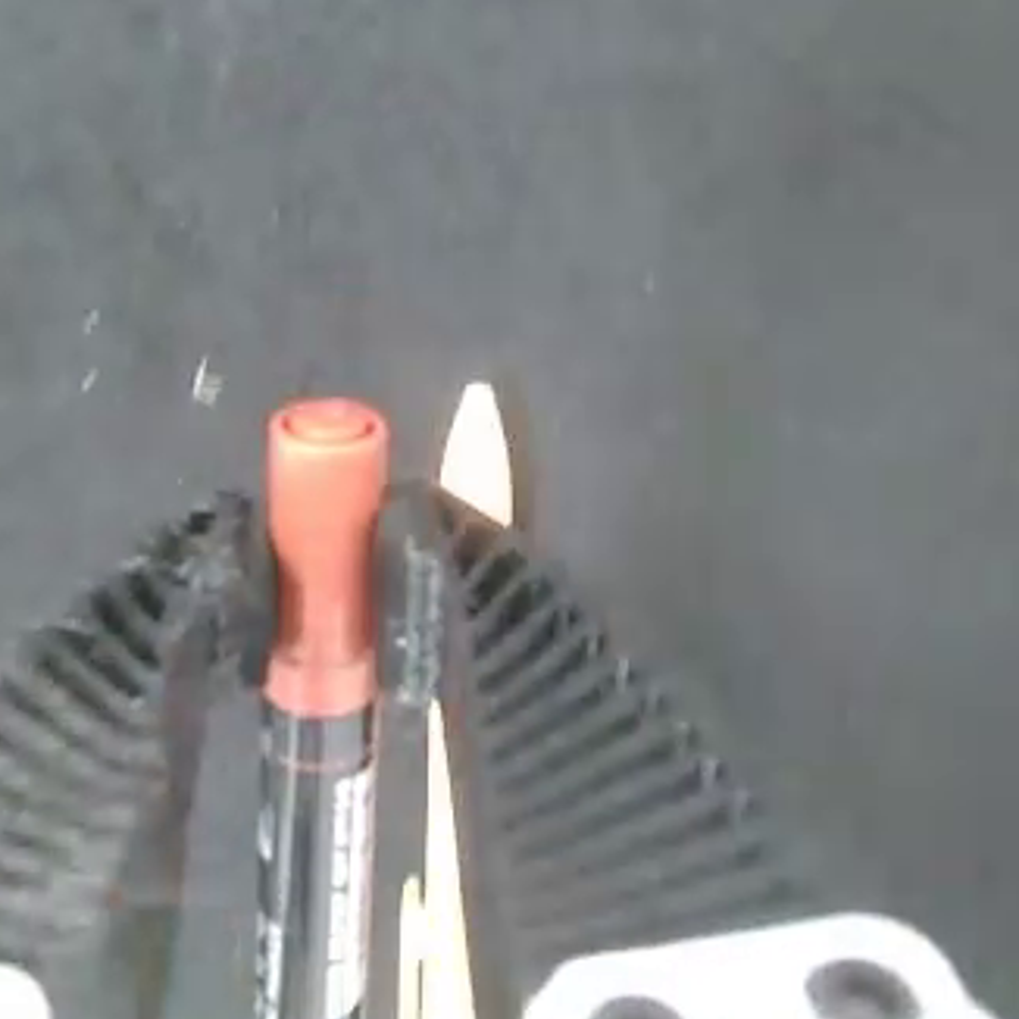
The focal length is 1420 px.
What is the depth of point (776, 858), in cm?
8.7
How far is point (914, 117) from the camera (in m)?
0.210
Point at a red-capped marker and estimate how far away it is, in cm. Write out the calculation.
Pixel: (323, 482)
Opposite edges: (262, 753), (372, 756)
Apparent size = √((372 - 262)² + (756 - 753)²) = 110 px
Real size ≈ 1.0 cm
Depth = focal length × real size / apparent size = 1420 × 1.0 / 110 = 12.9 cm
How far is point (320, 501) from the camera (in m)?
0.125
